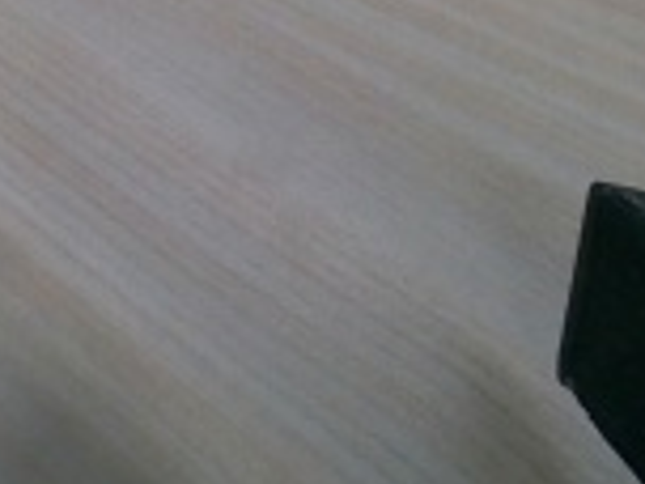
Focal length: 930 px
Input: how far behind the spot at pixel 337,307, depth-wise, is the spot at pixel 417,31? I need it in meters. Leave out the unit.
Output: 0.020
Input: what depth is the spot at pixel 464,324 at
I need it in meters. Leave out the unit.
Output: 0.126
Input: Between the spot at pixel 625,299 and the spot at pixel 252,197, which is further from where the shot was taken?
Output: spot at pixel 252,197
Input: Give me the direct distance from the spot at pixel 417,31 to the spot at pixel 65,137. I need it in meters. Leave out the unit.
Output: 0.056
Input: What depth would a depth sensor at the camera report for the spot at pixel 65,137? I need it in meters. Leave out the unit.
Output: 0.132
